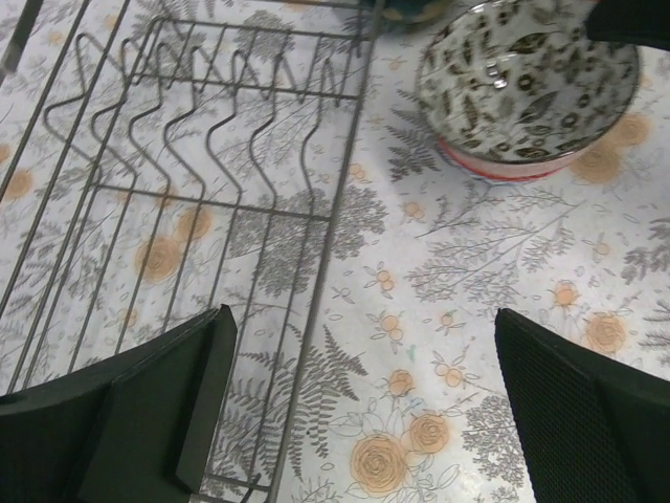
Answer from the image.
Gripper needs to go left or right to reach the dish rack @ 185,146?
Left.
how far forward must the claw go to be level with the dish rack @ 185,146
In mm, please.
Roughly 250 millimeters.
